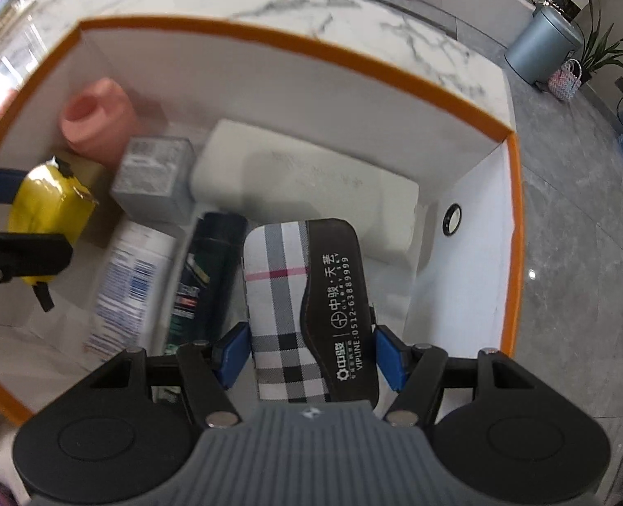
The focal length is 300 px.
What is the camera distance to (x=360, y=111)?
16.9 centimetres

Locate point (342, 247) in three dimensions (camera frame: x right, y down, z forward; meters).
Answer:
(0.014, -0.003, 0.140)

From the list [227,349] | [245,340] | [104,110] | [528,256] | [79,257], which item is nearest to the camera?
[227,349]

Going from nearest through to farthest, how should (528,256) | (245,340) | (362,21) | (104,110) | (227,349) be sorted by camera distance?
(227,349) < (245,340) < (104,110) < (362,21) < (528,256)

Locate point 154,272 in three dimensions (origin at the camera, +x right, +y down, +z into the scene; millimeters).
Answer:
(-100, 12, 178)

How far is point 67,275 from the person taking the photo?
18.6cm

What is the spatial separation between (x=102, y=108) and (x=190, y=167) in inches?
3.02

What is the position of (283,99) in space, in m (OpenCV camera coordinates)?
(-0.017, -0.096, 0.176)

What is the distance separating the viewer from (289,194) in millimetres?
199

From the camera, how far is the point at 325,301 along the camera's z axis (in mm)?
134

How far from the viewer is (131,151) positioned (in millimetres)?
170

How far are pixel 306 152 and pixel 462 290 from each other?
0.444 ft

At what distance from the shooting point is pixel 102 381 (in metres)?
0.065

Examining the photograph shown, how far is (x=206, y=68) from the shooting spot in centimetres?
16.0

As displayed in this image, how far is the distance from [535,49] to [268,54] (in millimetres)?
1511

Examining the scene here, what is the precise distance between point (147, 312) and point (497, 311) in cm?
19.9

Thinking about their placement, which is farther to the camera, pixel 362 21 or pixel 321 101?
pixel 362 21

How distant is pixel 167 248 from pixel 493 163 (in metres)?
0.210

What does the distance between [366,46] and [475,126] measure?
23.0 cm

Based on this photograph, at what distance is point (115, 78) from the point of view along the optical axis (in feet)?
0.569

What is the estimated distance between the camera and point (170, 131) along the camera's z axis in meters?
0.226

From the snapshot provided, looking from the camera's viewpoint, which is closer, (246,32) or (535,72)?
(246,32)

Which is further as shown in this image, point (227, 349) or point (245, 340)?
point (245, 340)
